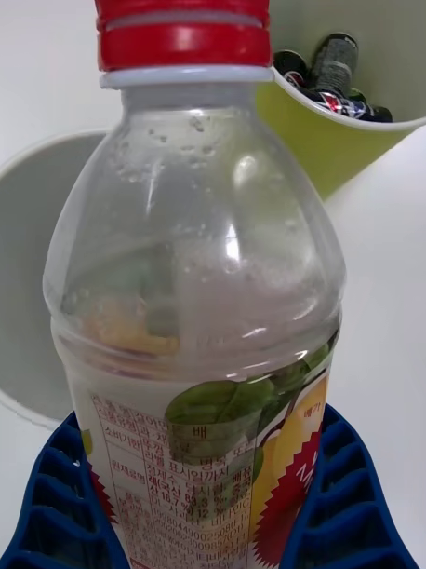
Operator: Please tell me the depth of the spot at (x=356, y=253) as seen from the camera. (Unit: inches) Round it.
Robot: The depth is 20 in.
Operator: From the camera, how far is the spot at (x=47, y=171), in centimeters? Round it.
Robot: It's roughly 27 cm from the lens.
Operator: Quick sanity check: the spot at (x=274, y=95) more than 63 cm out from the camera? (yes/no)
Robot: No.
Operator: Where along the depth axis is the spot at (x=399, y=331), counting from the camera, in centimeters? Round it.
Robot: 49 cm, roughly.
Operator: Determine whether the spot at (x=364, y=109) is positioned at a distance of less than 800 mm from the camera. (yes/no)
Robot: Yes.
